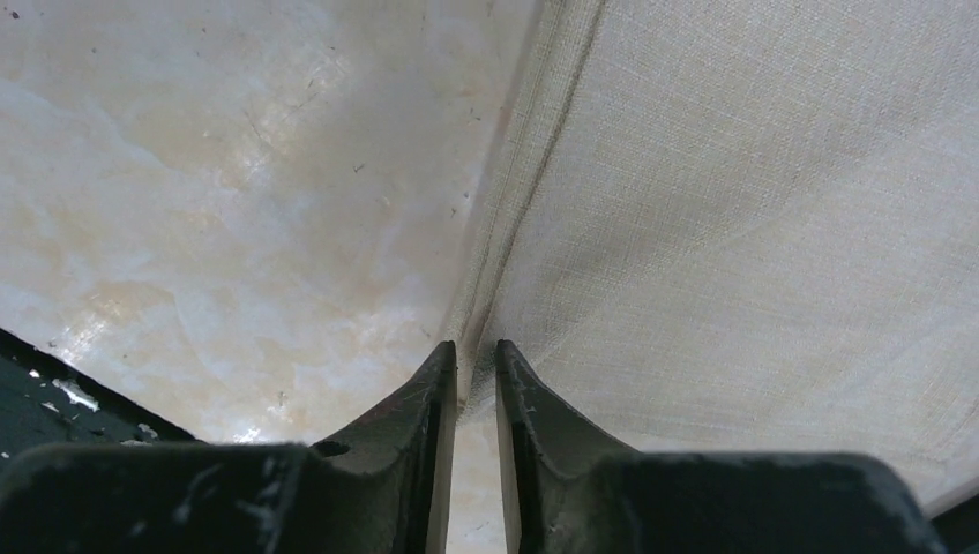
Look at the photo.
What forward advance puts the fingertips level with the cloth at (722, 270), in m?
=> 0.035
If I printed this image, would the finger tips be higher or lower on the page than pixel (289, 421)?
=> higher
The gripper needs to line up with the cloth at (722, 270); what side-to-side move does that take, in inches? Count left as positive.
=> -3.4
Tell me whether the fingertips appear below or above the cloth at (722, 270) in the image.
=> below
